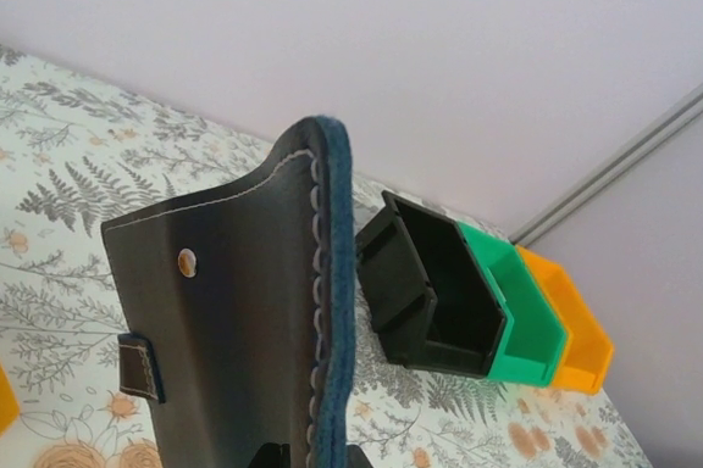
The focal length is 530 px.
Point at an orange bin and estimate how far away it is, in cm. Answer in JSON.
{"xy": [590, 345], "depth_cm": 68.7}
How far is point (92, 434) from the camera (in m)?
0.302
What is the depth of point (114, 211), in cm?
41.8
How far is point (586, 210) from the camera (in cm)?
90.4
